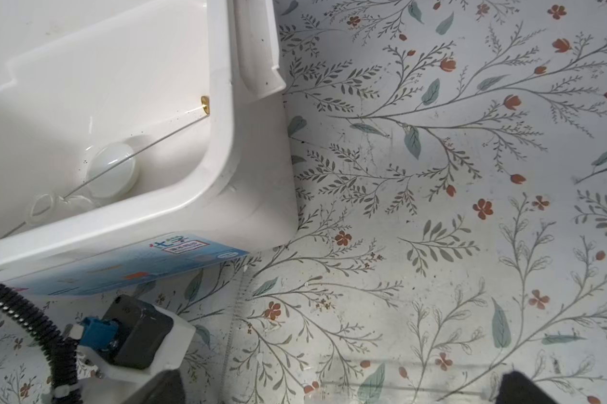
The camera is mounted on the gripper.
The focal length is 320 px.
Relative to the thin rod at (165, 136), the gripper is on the right.
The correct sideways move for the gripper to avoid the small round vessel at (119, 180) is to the right.
